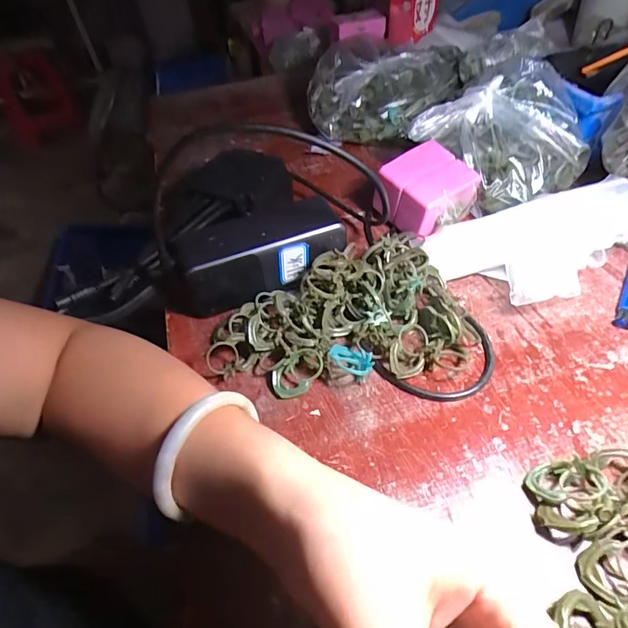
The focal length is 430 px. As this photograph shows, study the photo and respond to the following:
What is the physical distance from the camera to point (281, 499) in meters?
0.175

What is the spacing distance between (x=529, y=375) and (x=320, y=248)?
17.7cm

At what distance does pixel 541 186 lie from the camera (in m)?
0.390

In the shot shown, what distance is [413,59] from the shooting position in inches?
19.61

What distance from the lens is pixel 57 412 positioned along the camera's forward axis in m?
0.258

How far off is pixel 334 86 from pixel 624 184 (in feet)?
1.032

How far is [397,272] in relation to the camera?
0.331 meters

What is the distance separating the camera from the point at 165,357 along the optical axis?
27.1 cm

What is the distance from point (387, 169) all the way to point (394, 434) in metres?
0.227

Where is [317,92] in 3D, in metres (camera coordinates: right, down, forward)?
(0.004, -0.260, 0.508)

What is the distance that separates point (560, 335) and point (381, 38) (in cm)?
49.2

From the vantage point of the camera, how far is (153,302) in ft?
1.120

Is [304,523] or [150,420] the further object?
[150,420]

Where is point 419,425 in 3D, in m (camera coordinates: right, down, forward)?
(0.068, 0.071, 0.279)

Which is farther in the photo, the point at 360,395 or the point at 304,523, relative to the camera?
the point at 360,395

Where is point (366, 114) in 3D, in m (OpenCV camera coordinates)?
(0.058, -0.223, 0.485)

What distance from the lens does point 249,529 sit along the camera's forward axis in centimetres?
19.5

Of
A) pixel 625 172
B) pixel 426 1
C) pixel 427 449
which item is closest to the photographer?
pixel 427 449

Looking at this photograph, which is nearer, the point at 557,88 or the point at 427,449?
the point at 427,449

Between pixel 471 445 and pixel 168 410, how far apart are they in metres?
0.181

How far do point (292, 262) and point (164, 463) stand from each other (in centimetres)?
18.4

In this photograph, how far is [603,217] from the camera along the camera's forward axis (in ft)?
1.152

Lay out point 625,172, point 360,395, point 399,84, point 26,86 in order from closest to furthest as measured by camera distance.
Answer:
point 360,395 < point 625,172 < point 399,84 < point 26,86
